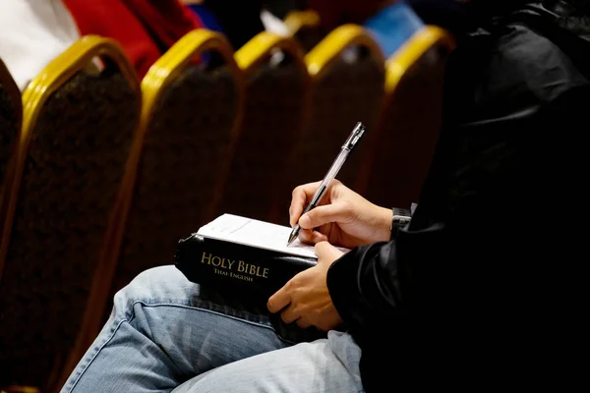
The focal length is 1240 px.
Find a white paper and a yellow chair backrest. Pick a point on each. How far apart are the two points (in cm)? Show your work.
White paper: at (257, 234), depth ≈ 134.5 cm
Yellow chair backrest: at (181, 149), depth ≈ 175.3 cm
Gap in the image plane ≈ 16.1 cm
Depth gap = 175.3 - 134.5 = 40.8 cm
Total distance = √(gap in the image plane² + depth gap²) = √(16.1² + 40.8²) = 43.9 cm
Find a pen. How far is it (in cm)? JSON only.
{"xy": [331, 174], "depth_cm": 138.9}
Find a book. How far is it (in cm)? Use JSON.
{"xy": [243, 255], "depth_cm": 129.3}
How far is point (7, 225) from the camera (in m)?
1.511
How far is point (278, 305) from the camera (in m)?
1.282
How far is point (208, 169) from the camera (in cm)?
183.4
